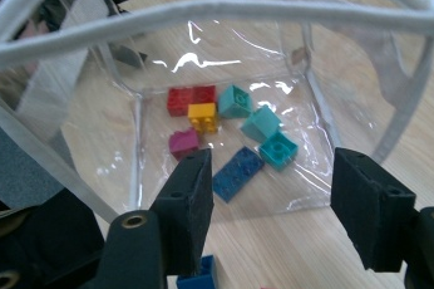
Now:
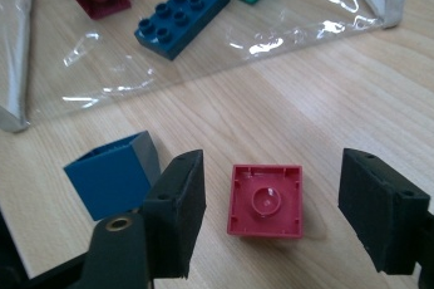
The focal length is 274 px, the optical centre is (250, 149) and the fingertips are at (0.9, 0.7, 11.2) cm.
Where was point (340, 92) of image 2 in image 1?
[322, 244]
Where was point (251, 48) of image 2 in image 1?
[274, 204]
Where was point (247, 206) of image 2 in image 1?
out of view
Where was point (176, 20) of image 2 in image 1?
[233, 181]
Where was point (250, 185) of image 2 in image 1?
out of view
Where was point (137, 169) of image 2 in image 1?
out of view
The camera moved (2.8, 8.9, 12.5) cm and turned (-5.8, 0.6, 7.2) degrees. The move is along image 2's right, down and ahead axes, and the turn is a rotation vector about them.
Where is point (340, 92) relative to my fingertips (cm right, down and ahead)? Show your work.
Match in image 1: (322, 244)
Lens distortion: small
Corrected for the turn = (322, 244) rotated by (5.8, -0.6, -7.2) degrees = (326, 205)
Parallax in y = 205 − 92 = 113 px
Pixels from centre = 205 − 149 = 56 px
Depth = (focal length × move down − pixels from centre × move ahead) ÷ parallax = (274 × 8.9 − 56 × 12.5) ÷ 113 = (2438.6 − 700) ÷ 113 = 1738.6 ÷ 113 = 15.4 cm
Right of the camera = (x − centre x) × depth ÷ focal length = (340 − 250) × 15.4 ÷ 274 = 5.1 cm
Down from the camera = (y − centre y) × depth ÷ focal length = (92 − 149) × 15.4 ÷ 274 = -3.2 cm
From the fingertips = (right, down, depth) − fingertips = (5.1, -3.2, 15.4) − (0.9, 0.7, 11.2) = (4.2, -3.9, 4.2) cm
Between the fingers? no
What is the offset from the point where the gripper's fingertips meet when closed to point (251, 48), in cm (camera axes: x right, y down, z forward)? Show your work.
Match in image 1: (274, 204)
Lens distortion: small
Corrected for the turn = (274, 204) rotated by (5.8, -0.6, -7.2) degrees = (276, 172)
Parallax in y = 172 − 48 = 124 px
Pixels from centre = 172 − 149 = 23 px
Depth = (focal length × move down − pixels from centre × move ahead) ÷ parallax = (274 × 8.9 − 23 × 12.5) ÷ 124 = (2438.6 − 287.5) ÷ 124 = 2151.1 ÷ 124 = 17.3 cm
Right of the camera = (x − centre x) × depth ÷ focal length = (251 − 250) × 17.3 ÷ 274 = 0.1 cm
Down from the camera = (y − centre y) × depth ÷ focal length = (48 − 149) × 17.3 ÷ 274 = -6.4 cm
From the fingertips = (right, down, depth) − fingertips = (0.1, -6.4, 17.3) − (0.9, 0.7, 11.2) = (-0.8, -7.1, 6.1) cm
Between the fingers? no
